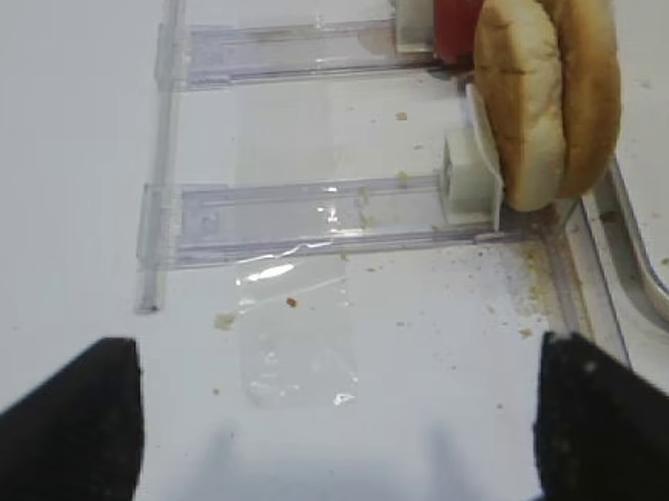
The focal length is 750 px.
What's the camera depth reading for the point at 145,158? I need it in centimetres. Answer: 34.9
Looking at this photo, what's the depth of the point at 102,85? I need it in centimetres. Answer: 37.3
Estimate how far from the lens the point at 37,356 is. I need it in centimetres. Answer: 30.0
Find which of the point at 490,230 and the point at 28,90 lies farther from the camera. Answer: point at 28,90
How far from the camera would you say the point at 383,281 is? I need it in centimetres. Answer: 31.2
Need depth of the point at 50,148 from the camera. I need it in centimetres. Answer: 35.4
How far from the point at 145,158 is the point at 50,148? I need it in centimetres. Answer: 4.6
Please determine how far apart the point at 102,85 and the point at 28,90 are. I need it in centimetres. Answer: 3.7
